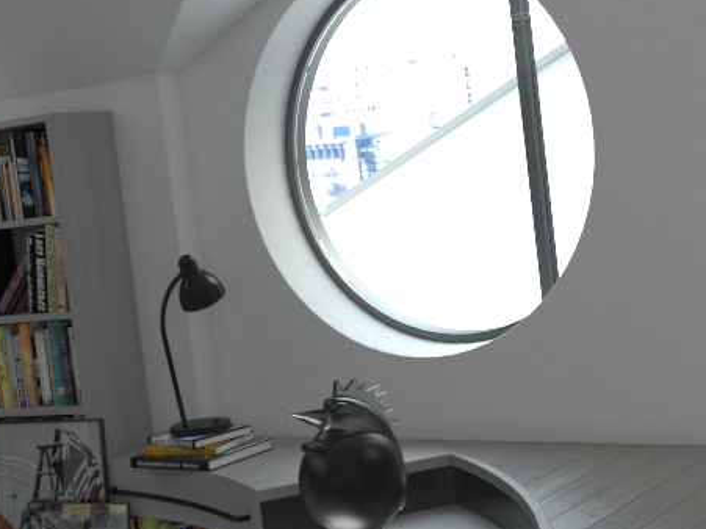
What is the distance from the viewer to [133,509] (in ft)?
17.3

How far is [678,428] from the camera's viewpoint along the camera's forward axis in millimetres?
4485

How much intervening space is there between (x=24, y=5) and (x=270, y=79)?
97cm

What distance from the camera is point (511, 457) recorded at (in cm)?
458

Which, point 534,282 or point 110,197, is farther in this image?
point 534,282

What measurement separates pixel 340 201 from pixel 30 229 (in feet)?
65.3

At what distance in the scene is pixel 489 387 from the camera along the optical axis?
4868 millimetres

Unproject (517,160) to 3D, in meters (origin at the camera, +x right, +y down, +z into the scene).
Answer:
(2.91, -1.85, 24.89)

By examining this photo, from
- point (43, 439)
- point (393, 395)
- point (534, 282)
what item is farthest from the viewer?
point (534, 282)

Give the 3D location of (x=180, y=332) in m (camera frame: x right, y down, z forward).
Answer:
(-0.69, 0.27, 5.51)

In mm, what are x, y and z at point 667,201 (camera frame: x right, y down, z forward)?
(985, -199, 4414)

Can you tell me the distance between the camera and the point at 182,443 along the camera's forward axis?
5002 mm

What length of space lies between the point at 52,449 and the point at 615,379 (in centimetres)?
224

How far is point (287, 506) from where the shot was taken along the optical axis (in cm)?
454

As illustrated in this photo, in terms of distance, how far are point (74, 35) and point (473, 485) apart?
89.8 inches

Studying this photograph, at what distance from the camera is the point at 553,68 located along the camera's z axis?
41370 millimetres

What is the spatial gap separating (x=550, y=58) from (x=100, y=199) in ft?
121

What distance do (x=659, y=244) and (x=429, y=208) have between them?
2090 centimetres

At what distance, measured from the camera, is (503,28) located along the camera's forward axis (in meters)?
35.8

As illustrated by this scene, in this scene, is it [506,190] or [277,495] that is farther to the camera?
[506,190]

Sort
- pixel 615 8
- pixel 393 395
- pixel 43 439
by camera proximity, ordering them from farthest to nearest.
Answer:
pixel 43 439 > pixel 393 395 > pixel 615 8

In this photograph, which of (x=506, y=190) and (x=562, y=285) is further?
(x=506, y=190)

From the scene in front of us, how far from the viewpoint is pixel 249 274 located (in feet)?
17.8
